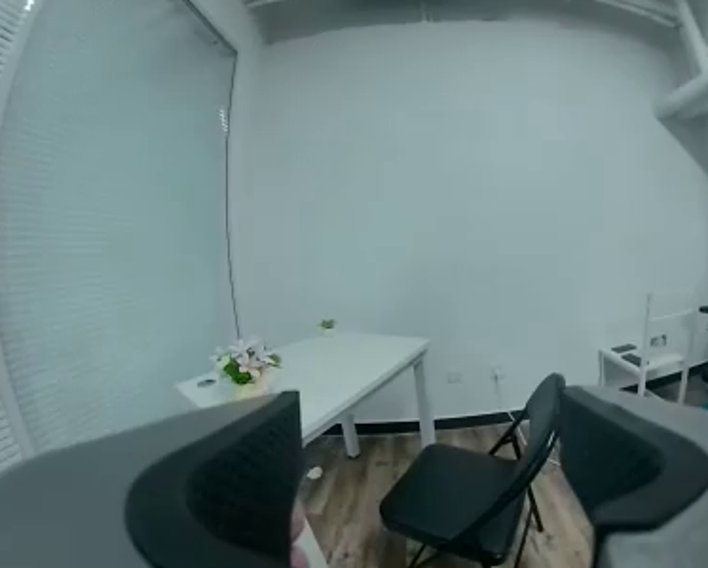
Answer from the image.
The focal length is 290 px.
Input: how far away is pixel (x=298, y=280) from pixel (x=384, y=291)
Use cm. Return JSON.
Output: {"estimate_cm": 51.2}
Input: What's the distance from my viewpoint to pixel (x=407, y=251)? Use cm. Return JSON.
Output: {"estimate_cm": 157.6}
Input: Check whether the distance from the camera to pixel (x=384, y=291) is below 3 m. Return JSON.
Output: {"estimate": true}
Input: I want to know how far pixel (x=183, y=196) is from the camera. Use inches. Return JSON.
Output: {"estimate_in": 46.5}
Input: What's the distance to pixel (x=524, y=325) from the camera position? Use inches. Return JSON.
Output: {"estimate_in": 57.8}
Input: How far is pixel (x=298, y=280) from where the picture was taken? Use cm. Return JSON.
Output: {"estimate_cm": 174.2}
